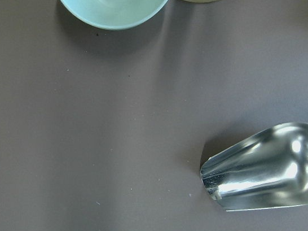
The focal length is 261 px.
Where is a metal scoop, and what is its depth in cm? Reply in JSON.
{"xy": [263, 170], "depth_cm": 31.1}
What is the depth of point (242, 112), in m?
0.332
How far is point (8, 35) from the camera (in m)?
0.333
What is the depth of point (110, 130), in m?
0.336
